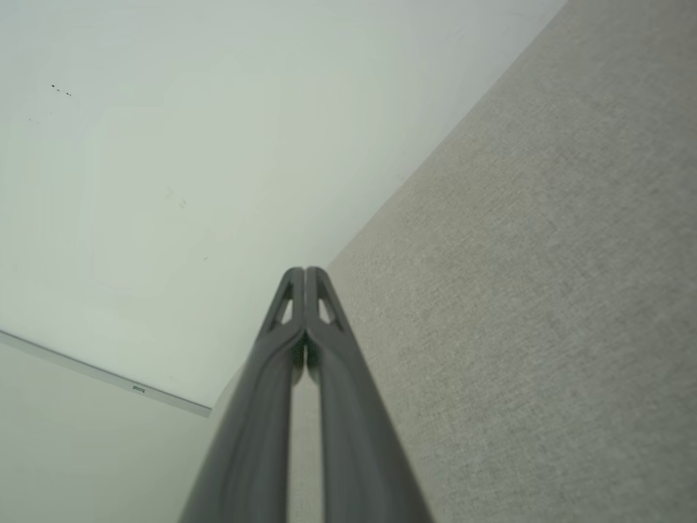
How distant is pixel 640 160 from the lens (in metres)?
0.200

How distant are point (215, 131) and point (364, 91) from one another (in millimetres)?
250

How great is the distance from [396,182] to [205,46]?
37.1 cm

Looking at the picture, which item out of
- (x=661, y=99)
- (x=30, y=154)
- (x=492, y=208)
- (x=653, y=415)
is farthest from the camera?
(x=30, y=154)

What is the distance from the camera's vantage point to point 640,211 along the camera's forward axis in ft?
0.615

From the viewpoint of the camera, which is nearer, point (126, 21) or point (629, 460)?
point (629, 460)

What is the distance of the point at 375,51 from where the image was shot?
0.510 meters

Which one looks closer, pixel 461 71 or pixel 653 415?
pixel 653 415

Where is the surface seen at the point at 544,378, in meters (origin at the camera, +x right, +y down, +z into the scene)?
(0.097, 0.058, 0.189)

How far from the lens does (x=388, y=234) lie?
403 millimetres

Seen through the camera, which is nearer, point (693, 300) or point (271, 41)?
point (693, 300)

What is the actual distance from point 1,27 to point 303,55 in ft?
1.560

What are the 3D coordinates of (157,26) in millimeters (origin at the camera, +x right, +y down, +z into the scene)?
(-277, -344, 472)

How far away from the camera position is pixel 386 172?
0.621 meters

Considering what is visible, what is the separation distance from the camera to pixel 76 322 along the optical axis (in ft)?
2.777

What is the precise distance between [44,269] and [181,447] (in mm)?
656

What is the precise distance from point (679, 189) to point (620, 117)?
6.8 cm

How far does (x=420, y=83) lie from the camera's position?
1.768 feet

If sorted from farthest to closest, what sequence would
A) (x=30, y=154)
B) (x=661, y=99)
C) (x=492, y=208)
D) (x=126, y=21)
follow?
1. (x=30, y=154)
2. (x=126, y=21)
3. (x=492, y=208)
4. (x=661, y=99)

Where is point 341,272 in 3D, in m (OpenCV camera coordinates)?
(-0.010, 0.013, 0.465)

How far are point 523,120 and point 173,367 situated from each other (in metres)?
1.015

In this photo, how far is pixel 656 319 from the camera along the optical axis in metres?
0.163

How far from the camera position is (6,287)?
766 millimetres
